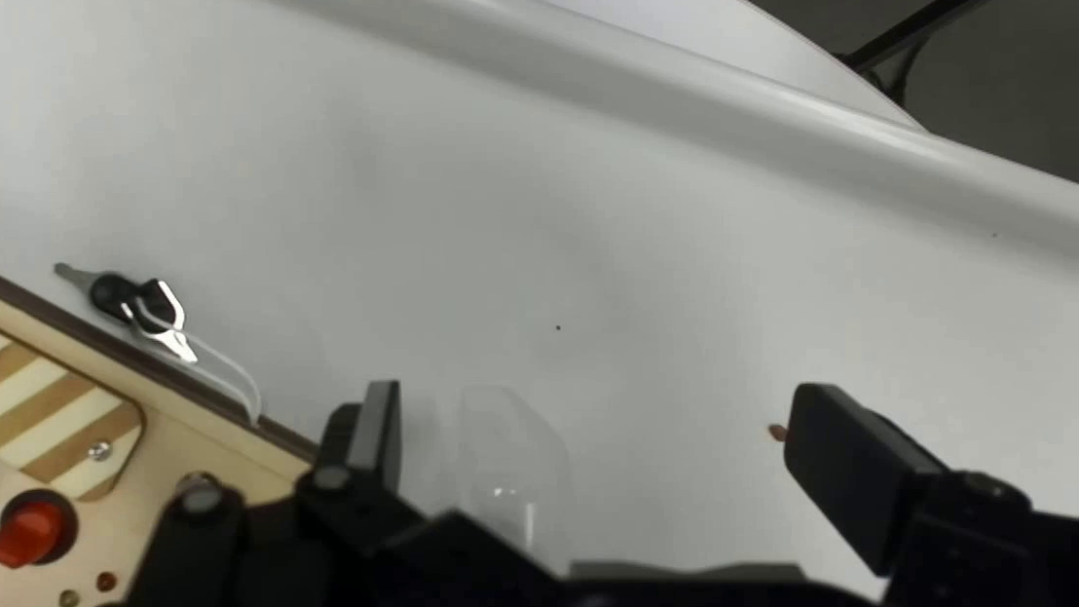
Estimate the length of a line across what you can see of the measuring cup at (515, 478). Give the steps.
Actual span ≈ 4.1 cm
Edge pixels: (455, 478), (570, 478)
Span in pixels = 570 - 455 = 115 px
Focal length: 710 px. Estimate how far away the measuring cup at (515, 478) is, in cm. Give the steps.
Distance = focal length · actual span / span in pixels = 710 · 4.1 / 115 = 25.3 cm
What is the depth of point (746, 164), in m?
0.259
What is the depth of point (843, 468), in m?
0.139
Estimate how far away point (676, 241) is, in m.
0.258
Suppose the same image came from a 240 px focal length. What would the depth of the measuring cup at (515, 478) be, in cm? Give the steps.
Distance = focal length · actual span / span in pixels = 240 · 4.1 / 115 = 8.6 cm
